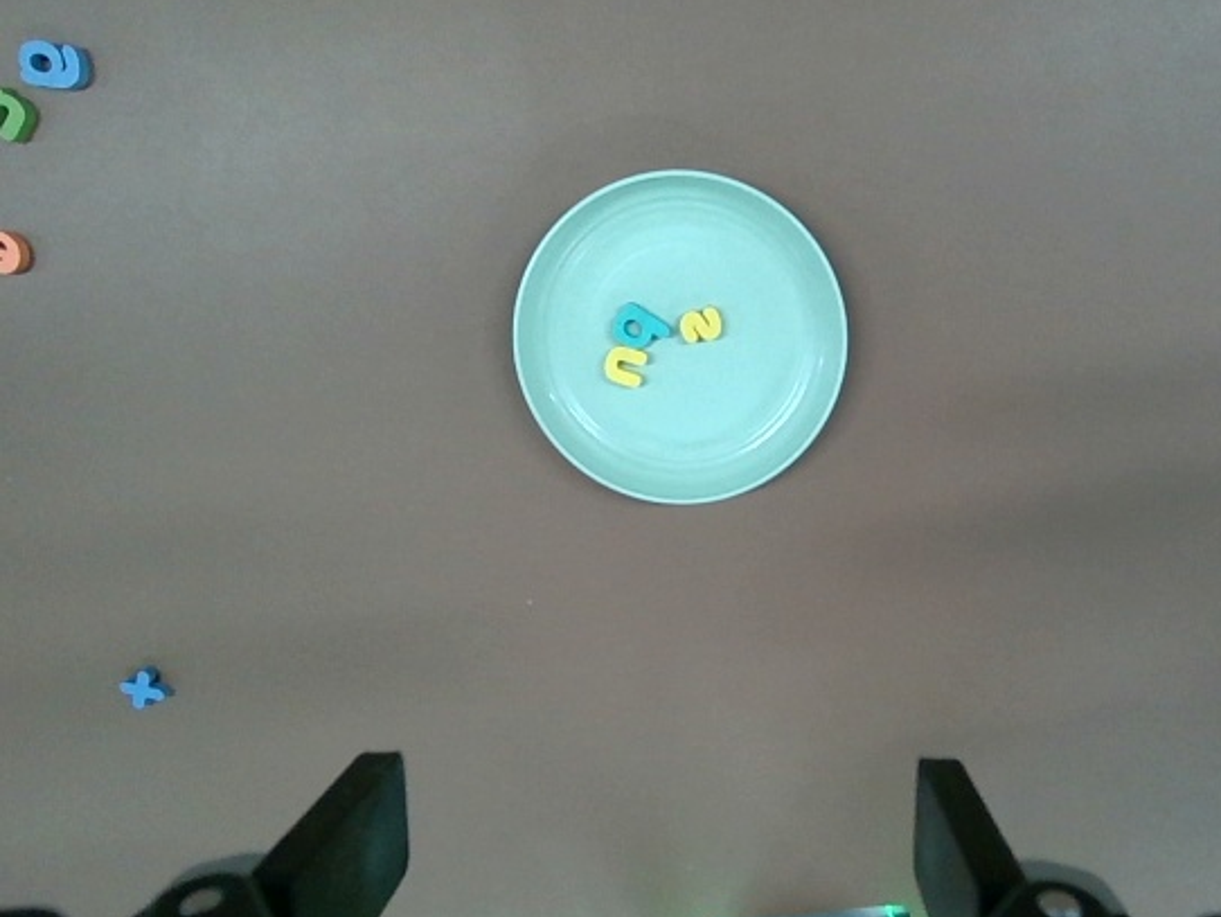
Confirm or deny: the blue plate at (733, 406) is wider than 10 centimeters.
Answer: Yes
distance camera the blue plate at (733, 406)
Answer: The blue plate at (733, 406) lies at roughly 0.548 meters from the camera.
